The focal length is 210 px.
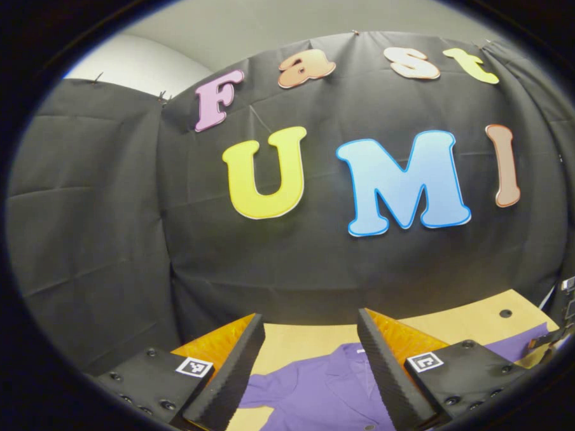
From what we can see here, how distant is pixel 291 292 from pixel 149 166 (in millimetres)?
462

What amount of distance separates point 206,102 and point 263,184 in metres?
0.30

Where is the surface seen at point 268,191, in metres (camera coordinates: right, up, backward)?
(-0.036, 0.050, -0.374)

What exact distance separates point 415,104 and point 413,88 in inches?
1.96

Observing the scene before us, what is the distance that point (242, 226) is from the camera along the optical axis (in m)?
0.39

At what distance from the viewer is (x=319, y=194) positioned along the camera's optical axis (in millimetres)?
348

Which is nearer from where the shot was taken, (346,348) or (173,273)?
(346,348)

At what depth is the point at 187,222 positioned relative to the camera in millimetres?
418

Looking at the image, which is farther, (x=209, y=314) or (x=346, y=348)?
(x=209, y=314)

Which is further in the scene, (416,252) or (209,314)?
(209,314)

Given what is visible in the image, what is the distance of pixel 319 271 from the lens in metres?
0.35

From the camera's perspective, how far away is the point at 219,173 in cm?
39.7

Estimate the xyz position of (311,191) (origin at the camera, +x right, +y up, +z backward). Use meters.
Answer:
(0.041, 0.049, -0.351)

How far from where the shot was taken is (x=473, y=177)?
0.25 meters

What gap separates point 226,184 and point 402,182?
0.33m

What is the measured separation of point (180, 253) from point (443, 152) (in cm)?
59.4

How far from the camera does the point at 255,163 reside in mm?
379

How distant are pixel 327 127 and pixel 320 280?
32.1 cm

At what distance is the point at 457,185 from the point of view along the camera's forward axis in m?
0.27

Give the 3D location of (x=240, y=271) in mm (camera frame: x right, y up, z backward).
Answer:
(-98, -129, -392)

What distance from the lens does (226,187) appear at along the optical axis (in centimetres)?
39.4
